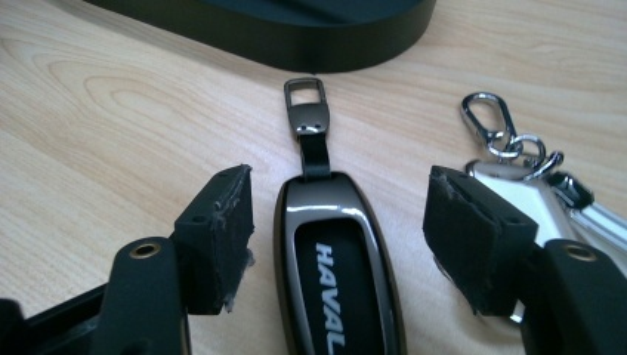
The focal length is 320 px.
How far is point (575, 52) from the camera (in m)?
0.192
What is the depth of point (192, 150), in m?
0.157
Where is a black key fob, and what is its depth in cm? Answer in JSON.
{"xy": [337, 296], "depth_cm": 10.4}
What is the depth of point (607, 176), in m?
0.147
